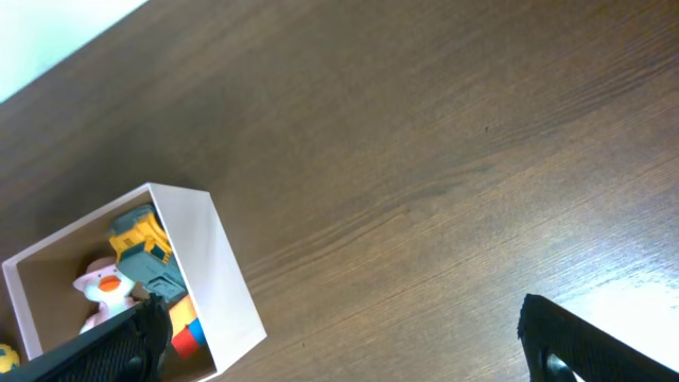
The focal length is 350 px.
In camera coordinates, the duck has a depth of 379 millimetres.
To grasp the duck, the jaws have to slide left.
